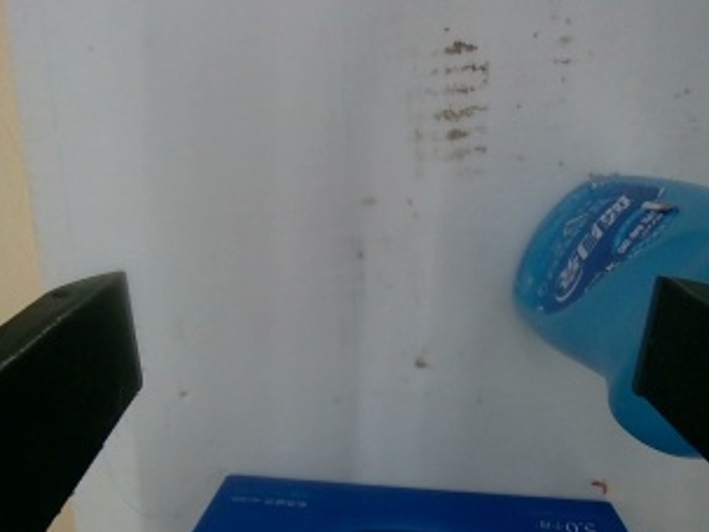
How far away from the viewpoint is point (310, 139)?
29.1 cm

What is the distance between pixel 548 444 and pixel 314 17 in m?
0.285

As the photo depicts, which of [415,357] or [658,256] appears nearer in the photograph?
[658,256]

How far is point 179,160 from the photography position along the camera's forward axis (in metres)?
0.300

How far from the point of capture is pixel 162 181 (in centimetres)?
30.3

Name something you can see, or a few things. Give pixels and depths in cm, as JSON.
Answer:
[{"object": "blue bottle", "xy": [632, 273], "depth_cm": 17.5}]

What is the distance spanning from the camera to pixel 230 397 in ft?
1.068

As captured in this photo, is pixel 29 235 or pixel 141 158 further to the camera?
pixel 29 235

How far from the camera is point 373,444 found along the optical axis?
1.059 feet

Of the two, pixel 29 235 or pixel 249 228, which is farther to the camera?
pixel 29 235

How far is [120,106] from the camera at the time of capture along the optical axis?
297 millimetres

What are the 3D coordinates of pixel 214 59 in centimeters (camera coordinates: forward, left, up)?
(28.8, 8.0, 11.8)

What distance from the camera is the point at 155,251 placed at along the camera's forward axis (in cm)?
31.2

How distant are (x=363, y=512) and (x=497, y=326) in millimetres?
136

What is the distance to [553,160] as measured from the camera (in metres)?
0.283

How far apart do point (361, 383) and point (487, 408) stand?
0.258 feet

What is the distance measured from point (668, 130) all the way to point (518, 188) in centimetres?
8.2

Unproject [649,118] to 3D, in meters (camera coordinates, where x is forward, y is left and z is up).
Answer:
(0.275, -0.156, 0.078)
